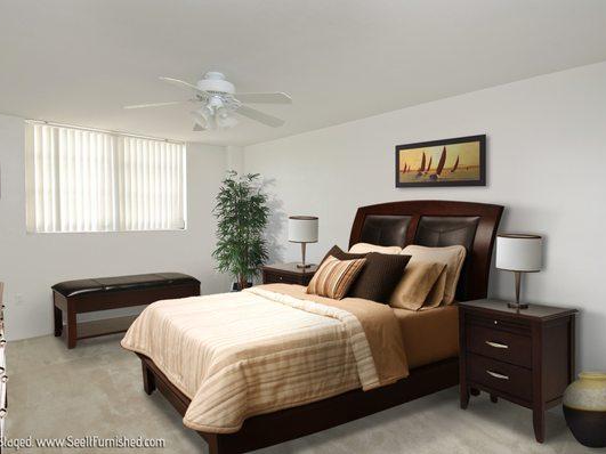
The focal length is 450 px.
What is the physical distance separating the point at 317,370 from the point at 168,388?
40.8 inches

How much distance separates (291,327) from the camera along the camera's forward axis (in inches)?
108

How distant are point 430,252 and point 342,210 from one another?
5.19 feet

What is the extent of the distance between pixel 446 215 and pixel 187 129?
10.5ft

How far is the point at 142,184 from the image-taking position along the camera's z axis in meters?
5.97

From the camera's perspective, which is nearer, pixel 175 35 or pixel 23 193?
pixel 175 35

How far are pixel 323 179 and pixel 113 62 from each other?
2.90 meters

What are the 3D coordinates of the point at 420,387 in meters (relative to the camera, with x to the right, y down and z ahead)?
(0.83, 1.13, 3.20)

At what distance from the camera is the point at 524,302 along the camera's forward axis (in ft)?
11.0

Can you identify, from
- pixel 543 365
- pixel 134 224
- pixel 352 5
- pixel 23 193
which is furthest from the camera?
pixel 134 224

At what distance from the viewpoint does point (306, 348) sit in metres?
2.62

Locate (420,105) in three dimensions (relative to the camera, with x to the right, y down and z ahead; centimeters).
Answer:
(109, -113, 422)

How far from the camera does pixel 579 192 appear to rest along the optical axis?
3.17 metres

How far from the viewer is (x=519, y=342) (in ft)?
9.52

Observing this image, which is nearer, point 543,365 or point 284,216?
point 543,365

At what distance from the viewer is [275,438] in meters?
2.52

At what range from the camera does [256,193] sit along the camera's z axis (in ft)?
21.3

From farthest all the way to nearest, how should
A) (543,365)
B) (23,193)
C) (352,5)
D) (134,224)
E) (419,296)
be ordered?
(134,224), (23,193), (419,296), (543,365), (352,5)

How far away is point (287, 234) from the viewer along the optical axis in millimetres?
6055

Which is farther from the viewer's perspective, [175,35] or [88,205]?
[88,205]

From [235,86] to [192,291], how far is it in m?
2.72

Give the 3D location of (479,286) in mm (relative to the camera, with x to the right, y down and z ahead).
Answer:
(1379, 468, 3566)

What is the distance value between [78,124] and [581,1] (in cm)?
491
